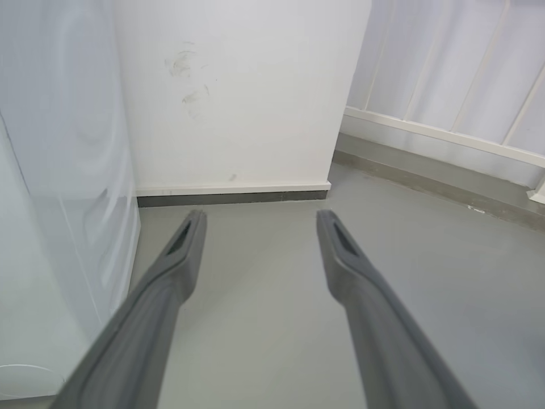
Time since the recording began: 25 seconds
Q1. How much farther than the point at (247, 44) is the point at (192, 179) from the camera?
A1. Something like 18.3 centimetres.

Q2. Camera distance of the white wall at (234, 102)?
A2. I'd estimate 86.4 centimetres.

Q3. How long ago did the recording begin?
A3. 25 seconds ago

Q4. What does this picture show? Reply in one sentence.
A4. Two grey gripper fingers reach out over a smooth grey floor, with a white wall ahead and a white railing to the right.

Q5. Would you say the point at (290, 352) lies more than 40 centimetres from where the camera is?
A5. yep

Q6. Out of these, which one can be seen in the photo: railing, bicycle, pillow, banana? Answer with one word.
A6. Railing

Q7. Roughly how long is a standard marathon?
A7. A standard marathon is about 42 kilometres long.

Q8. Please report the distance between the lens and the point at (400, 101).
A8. Roughly 149.2 centimetres from the viewpoint.

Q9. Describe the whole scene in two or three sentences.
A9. The view looks over a plain grey floor towards a white wall with a few scuff marks and a dark strip along its base. A glossy white surface with moulded curves stands on the left, and a white railing with pale panels runs along a low ledge on the right. Two grey gripper fingers come in from the bottom of the picture.

